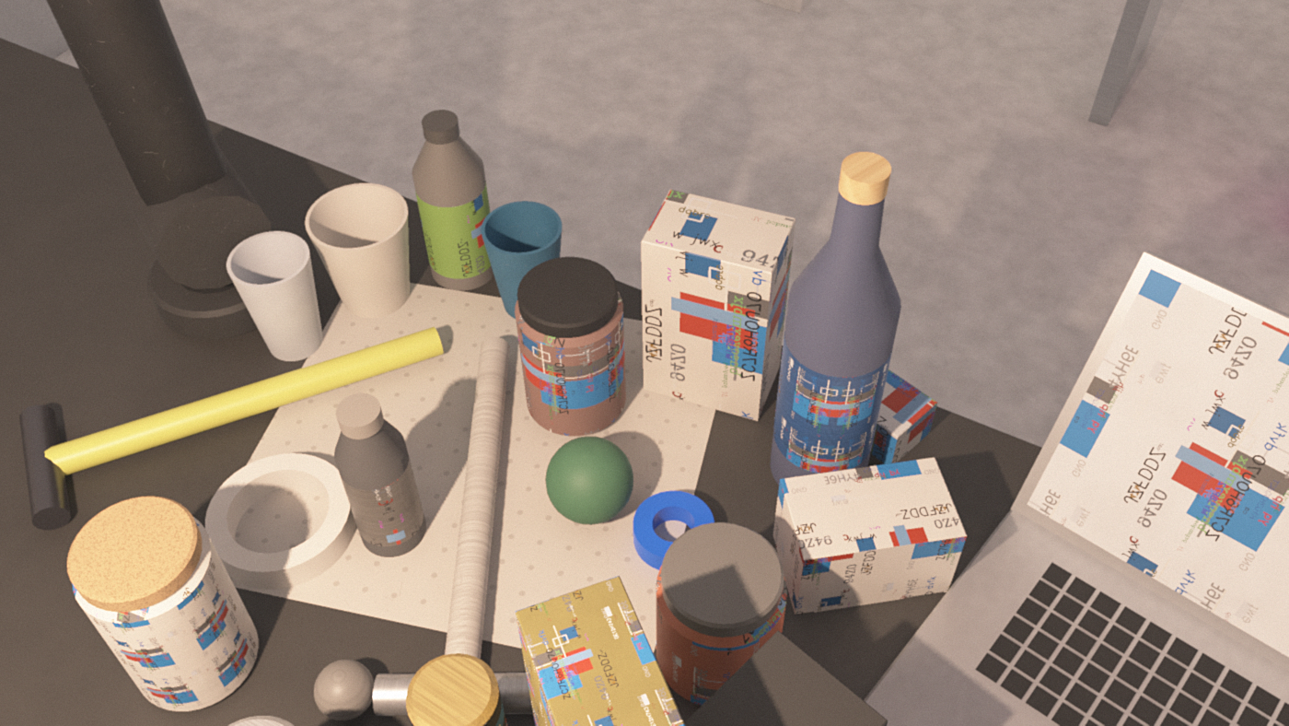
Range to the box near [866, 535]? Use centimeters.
81.9 cm

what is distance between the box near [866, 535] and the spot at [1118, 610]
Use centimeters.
19.5 cm

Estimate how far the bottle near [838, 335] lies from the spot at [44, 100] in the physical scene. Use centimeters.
95.9 cm

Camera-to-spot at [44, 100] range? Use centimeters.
128.8 cm

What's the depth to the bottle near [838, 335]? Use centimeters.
78.7 cm

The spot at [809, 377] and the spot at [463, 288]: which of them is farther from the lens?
The spot at [463, 288]

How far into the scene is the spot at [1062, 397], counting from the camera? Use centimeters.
214.9 cm

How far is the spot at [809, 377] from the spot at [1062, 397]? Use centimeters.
147.0 cm

